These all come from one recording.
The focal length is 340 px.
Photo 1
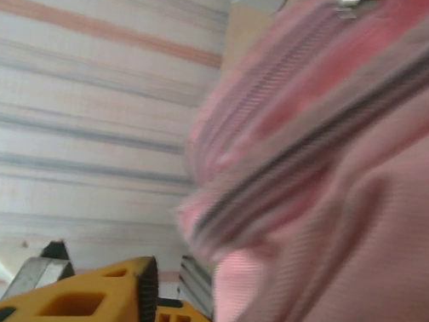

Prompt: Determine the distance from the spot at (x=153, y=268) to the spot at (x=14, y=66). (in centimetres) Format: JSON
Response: {"estimate_cm": 70.4}

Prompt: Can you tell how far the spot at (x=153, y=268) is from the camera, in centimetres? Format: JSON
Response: {"estimate_cm": 9.1}

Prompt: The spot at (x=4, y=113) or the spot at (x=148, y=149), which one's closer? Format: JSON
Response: {"estimate": "spot at (x=4, y=113)"}

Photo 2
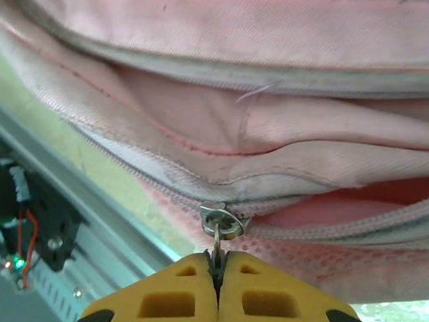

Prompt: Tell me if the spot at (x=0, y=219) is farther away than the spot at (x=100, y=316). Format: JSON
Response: {"estimate": true}

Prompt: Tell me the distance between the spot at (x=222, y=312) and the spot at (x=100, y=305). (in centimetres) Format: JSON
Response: {"estimate_cm": 2.4}

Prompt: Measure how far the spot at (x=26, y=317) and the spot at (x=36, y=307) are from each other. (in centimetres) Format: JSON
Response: {"estimate_cm": 2.7}

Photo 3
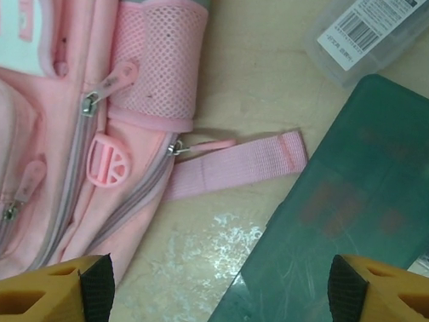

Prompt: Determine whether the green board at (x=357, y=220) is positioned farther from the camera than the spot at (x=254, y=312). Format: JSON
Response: {"estimate": false}

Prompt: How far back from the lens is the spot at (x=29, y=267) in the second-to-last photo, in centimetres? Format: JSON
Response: {"estimate_cm": 34.8}

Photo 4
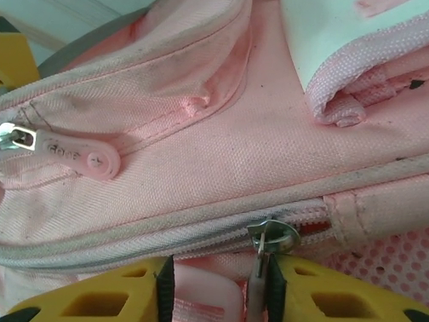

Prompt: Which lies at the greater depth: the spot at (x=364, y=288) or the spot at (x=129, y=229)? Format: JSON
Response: {"estimate": "spot at (x=129, y=229)"}

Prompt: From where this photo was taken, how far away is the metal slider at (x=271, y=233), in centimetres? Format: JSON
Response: {"estimate_cm": 8.5}

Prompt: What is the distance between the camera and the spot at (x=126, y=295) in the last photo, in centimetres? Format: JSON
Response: {"estimate_cm": 7.1}

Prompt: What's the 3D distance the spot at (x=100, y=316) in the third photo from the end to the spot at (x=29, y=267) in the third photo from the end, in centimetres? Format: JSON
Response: {"estimate_cm": 34.2}

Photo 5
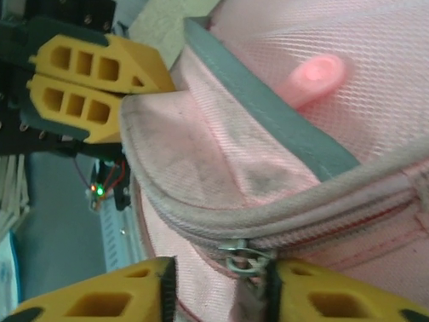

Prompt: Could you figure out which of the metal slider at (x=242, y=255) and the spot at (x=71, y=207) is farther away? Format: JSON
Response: {"estimate": "spot at (x=71, y=207)"}

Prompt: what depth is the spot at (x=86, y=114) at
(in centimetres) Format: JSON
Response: {"estimate_cm": 15.9}

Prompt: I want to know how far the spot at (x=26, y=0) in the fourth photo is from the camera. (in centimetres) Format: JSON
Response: {"estimate_cm": 58.9}

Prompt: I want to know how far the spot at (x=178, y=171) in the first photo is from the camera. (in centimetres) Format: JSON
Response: {"estimate_cm": 78.5}

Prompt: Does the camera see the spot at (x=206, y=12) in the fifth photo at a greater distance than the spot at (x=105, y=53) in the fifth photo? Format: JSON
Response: {"estimate": true}

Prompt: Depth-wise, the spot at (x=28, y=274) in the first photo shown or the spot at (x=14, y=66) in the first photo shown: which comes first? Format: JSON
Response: {"estimate": "spot at (x=28, y=274) in the first photo shown"}

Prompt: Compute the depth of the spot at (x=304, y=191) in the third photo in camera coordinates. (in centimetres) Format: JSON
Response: {"estimate_cm": 18.8}

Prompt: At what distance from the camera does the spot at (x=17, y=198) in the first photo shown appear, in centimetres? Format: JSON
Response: {"estimate_cm": 66.7}

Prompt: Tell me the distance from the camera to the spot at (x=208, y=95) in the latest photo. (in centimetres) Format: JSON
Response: {"estimate_cm": 12.5}

